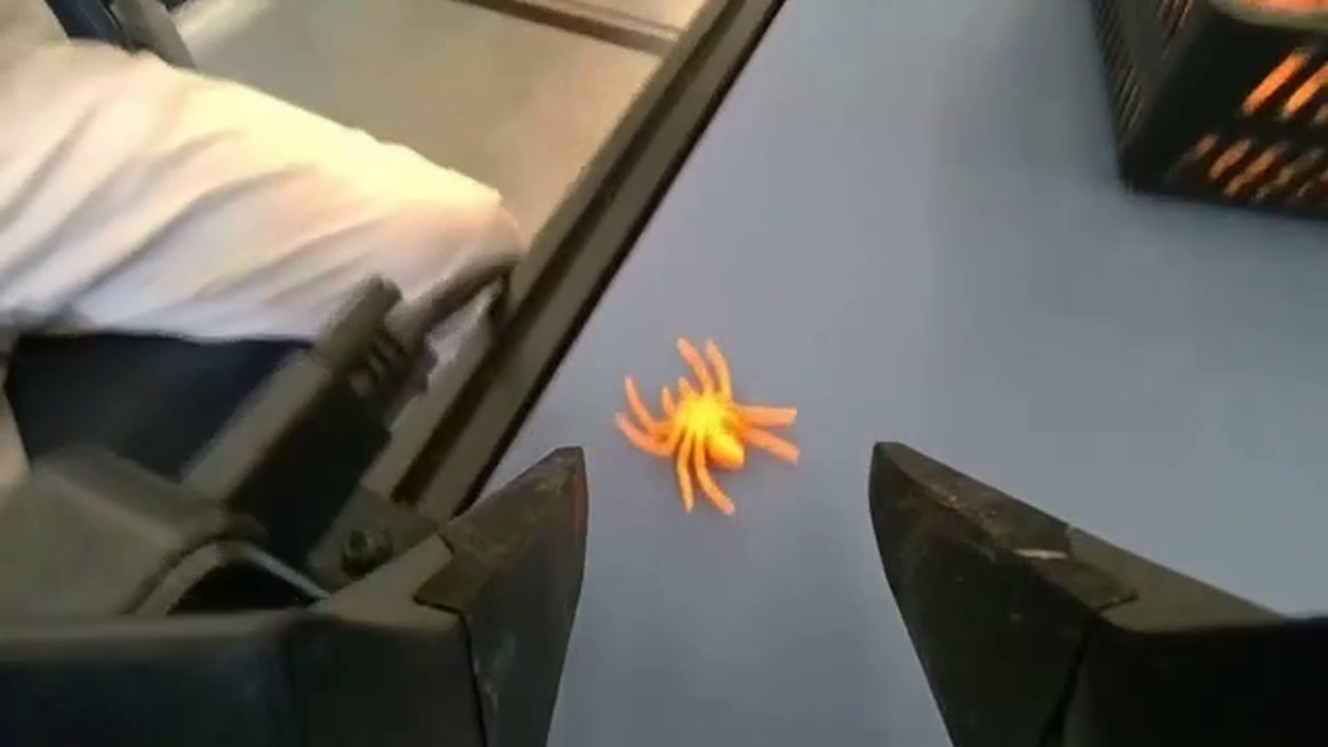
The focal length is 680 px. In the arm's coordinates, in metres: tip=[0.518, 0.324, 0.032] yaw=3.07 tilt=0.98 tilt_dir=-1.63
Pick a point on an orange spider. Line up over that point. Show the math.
Orange spider: pixel (706, 428)
Spot straight below the gripper: (720, 534)
Error right in the image ≈ -0.002 m
Error up in the image ≈ 0.021 m
Image right, in the arm's axes = (cos(yaw), sin(yaw)) = (cos(3.07), sin(3.07)) = (-0.997, 0.072)
Image up, in the arm's axes = (-sin(yaw), cos(yaw)) = (-0.072, -0.997)
Move = error right × image right + error up × image up = -0.002 × (-0.997, 0.072) + 0.021 × (-0.072, -0.997) = (0.000, -0.021) m
New position = tip + move = (0.518, 0.324) + (0.000, -0.021) = (0.518, 0.303) m
Distance to move = √(0.000² + (-0.021)²) = 0.021 m
Lined up to begin with (within 0.02 m)? 0.021 ≥ 0.02, so no
